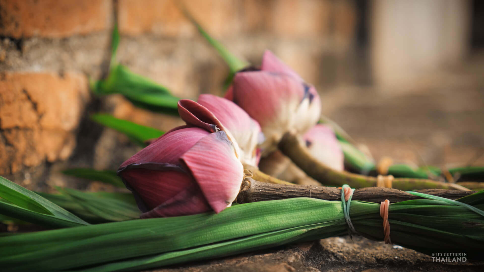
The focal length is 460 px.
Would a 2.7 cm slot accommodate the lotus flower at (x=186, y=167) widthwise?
no

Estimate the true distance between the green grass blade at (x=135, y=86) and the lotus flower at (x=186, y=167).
21.4 cm

